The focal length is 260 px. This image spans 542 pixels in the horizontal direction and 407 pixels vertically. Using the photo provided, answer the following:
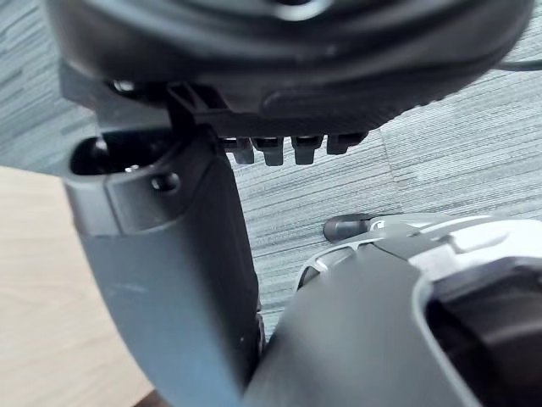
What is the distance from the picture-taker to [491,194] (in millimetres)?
517

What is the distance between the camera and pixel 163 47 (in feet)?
0.133

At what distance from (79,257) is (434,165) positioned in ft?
2.348

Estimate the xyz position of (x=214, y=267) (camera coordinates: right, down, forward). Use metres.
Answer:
(-0.014, 0.013, 0.057)

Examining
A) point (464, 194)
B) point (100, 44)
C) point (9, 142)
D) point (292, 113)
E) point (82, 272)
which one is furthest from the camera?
point (9, 142)

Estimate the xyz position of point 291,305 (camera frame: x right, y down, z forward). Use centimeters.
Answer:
(0.6, 3.7, 9.5)

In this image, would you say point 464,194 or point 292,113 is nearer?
point 292,113

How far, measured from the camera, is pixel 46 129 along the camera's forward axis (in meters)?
0.874

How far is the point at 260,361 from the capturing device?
75 mm

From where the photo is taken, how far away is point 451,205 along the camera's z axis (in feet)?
1.756

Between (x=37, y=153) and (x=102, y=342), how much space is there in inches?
31.21

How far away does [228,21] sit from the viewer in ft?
0.126

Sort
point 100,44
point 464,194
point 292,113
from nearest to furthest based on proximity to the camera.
point 100,44, point 292,113, point 464,194

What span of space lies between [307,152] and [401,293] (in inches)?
2.88

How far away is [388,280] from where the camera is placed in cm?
6.9

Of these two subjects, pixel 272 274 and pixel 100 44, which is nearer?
pixel 100 44

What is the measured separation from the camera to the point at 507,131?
51.8 centimetres

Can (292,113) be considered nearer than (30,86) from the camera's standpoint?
Yes

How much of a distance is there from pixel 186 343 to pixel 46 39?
1370mm

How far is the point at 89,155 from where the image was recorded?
0.050m

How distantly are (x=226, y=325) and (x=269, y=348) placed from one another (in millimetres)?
25

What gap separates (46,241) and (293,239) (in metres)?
0.461

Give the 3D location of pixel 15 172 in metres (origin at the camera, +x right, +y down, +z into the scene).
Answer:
(-0.395, -0.052, 0.379)
